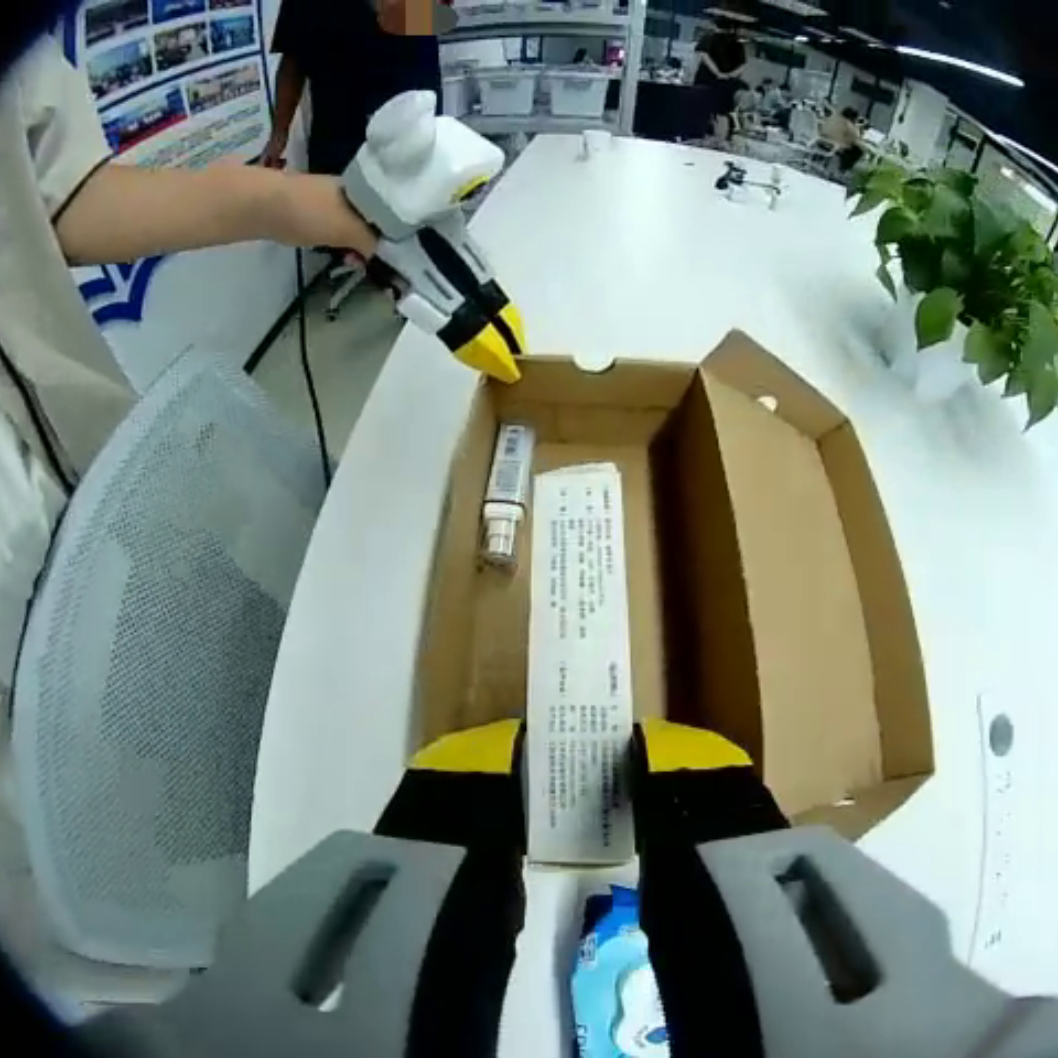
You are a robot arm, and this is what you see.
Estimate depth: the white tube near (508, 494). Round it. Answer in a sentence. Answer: Seen from the camera, the white tube near (508, 494) lies at a depth of 32 cm.
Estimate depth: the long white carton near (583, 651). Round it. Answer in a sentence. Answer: Seen from the camera, the long white carton near (583, 651) lies at a depth of 12 cm.
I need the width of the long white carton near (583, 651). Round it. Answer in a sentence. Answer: A grasp on the long white carton near (583, 651) requires a jaw opening of about 3 cm.
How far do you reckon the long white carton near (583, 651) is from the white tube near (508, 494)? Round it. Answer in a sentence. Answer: Between the long white carton near (583, 651) and the white tube near (508, 494), the distance is 21 cm.
